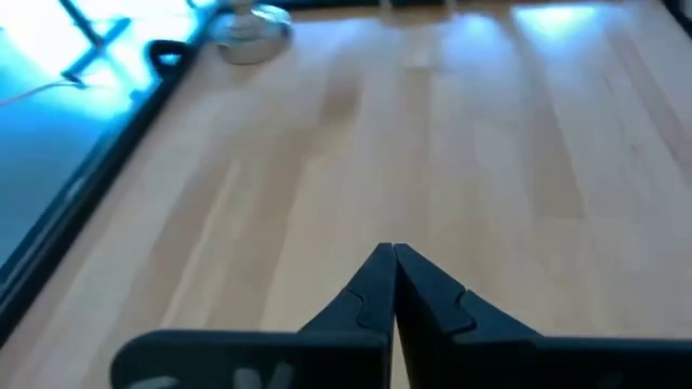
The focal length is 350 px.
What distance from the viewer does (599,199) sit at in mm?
331

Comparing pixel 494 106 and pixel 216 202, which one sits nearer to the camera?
pixel 216 202

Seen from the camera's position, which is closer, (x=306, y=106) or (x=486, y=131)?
(x=486, y=131)

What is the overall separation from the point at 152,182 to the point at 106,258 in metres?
0.104

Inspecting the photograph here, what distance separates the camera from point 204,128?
1.556ft

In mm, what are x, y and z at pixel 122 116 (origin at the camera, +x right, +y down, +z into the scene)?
(-323, -117, 494)

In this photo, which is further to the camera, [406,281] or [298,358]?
[406,281]

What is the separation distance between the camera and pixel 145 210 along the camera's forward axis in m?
0.397

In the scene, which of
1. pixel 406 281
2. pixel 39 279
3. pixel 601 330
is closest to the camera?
pixel 406 281

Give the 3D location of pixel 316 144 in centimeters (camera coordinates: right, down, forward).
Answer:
(-4.0, -6.5, 42.6)

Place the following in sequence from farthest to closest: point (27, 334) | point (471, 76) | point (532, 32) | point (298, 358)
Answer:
point (532, 32), point (471, 76), point (27, 334), point (298, 358)

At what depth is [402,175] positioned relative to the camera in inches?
14.92

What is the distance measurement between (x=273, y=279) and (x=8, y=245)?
1.001ft

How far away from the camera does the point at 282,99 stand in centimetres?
48.9

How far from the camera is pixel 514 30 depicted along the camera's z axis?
51.8 centimetres

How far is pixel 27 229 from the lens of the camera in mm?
388

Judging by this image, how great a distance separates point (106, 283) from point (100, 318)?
3.6 cm

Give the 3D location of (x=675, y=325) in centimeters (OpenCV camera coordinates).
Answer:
(24.3, 9.5, 25.9)

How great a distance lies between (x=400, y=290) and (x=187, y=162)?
417 millimetres

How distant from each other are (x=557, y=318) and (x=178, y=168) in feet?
1.406

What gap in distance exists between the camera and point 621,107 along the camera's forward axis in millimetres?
398

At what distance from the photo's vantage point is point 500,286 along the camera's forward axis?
0.293 metres

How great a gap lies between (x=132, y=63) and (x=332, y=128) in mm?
428
